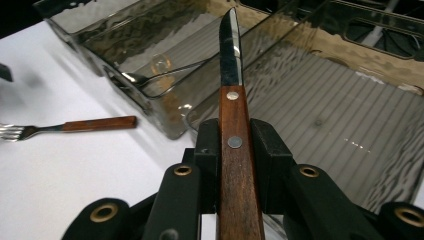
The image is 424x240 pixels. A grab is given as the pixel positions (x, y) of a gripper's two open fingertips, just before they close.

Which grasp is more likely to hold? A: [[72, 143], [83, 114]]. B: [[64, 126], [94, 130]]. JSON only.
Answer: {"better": "A", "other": "too_narrow"}

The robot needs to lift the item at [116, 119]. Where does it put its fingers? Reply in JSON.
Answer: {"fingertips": [[88, 140], [90, 114]]}

